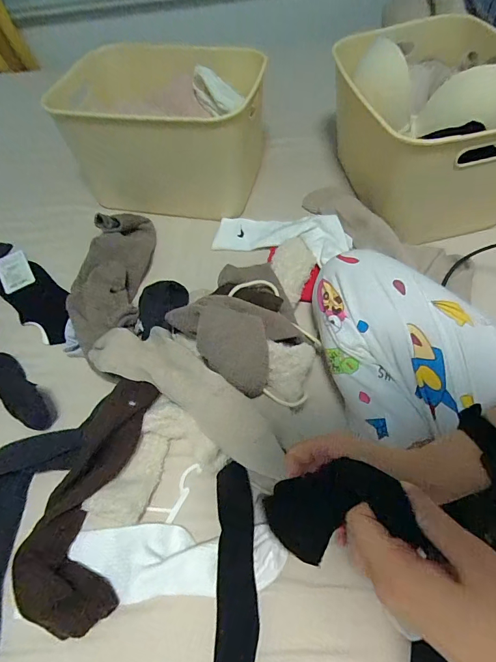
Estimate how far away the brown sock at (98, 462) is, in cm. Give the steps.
Opposite edges: (120, 380), (68, 638)
True size ≈ 30.6 cm
Apparent size = √((120 − 68)² + (638 − 380)²) = 263 px
Focal length ≈ 390 px
Distance = focal length × true size / apparent size = 390 × 30.6 / 263 = 45.4 cm
